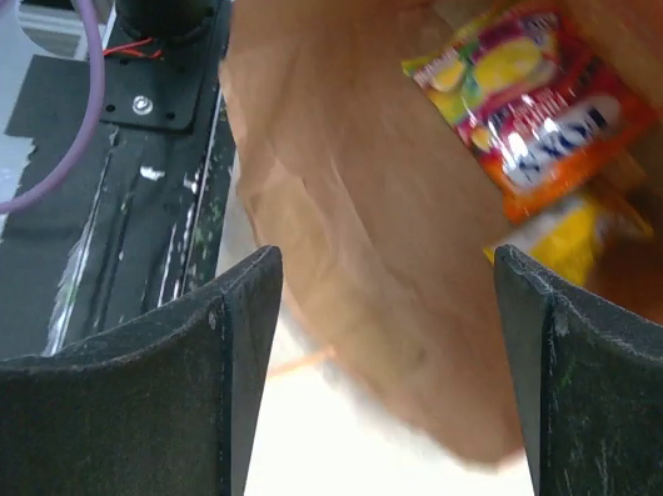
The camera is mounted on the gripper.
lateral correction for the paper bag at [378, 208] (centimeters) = left by 0.8
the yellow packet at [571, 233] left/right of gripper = right
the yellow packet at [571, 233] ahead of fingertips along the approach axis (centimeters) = 13.0
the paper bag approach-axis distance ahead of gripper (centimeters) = 14.3
